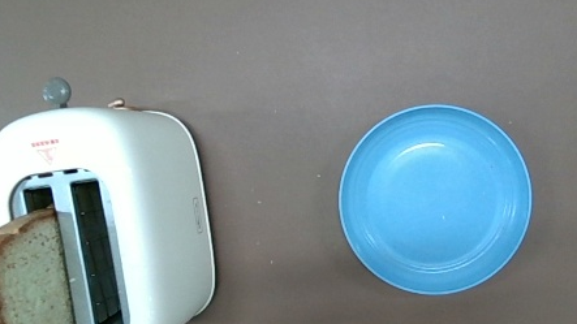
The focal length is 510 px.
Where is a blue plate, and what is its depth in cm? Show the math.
Pixel: (436, 181)
Edges: (339, 199), (530, 199)
Size in the image = 530 - 339 = 191 px
True size ≈ 19.6 cm
Depth = focal length · true size / size in the image = 510 · 19.6 / 191 = 52.3 cm
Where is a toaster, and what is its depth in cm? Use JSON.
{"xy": [115, 167], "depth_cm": 40.3}
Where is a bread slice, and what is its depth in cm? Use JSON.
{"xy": [16, 275], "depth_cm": 36.0}
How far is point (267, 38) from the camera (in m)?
0.54
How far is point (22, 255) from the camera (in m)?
0.37
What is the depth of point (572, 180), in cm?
53.2
